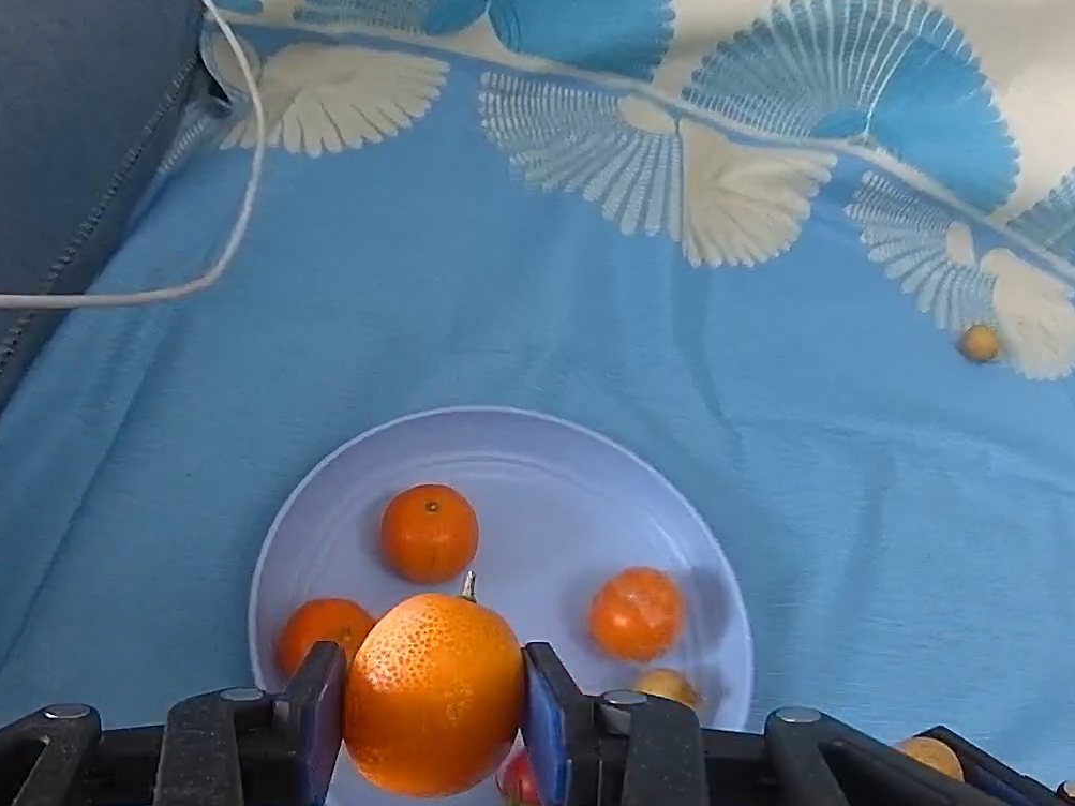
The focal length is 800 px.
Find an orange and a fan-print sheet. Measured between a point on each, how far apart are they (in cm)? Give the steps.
Orange: pixel (426, 522), depth ≈ 29.9 cm
Fan-print sheet: pixel (670, 135), depth ≈ 49.4 cm
Difference across the image ≈ 29.6 cm
Depth difference = 49.4 - 29.9 = 19.5 cm
Distance = √(difference across the image² + depth difference²) = √(29.6² + 19.5²) = 35.4 cm
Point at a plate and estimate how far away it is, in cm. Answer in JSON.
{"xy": [568, 508], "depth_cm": 33.6}
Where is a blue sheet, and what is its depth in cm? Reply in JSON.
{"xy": [950, 542], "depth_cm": 36.9}
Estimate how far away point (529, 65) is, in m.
0.510
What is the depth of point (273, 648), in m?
0.273
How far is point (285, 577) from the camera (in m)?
0.290
